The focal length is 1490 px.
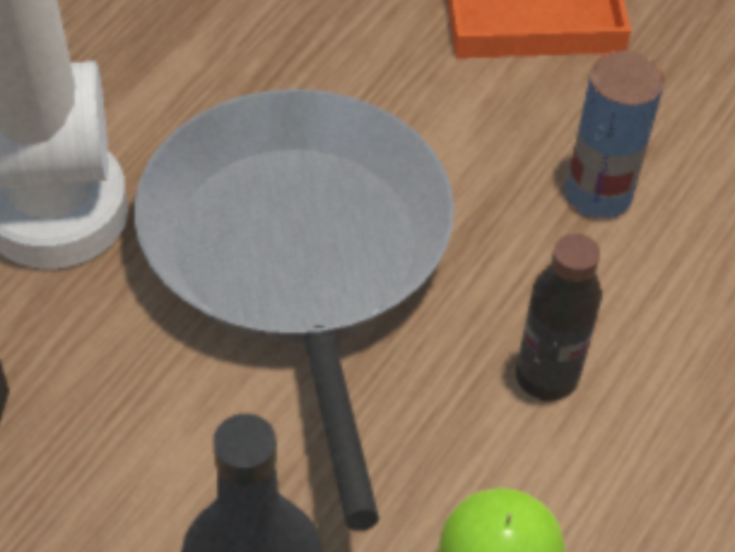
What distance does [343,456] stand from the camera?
37.92 inches

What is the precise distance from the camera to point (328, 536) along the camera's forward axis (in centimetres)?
100.1

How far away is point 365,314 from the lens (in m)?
1.113

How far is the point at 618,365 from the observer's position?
1.097 m

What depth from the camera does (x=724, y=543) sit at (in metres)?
1.009

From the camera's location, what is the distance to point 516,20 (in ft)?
4.316

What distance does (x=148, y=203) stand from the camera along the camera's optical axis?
113.1cm

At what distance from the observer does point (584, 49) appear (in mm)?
1292

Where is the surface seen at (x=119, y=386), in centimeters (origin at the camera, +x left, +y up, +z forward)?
(18.0, -8.0, 107.0)
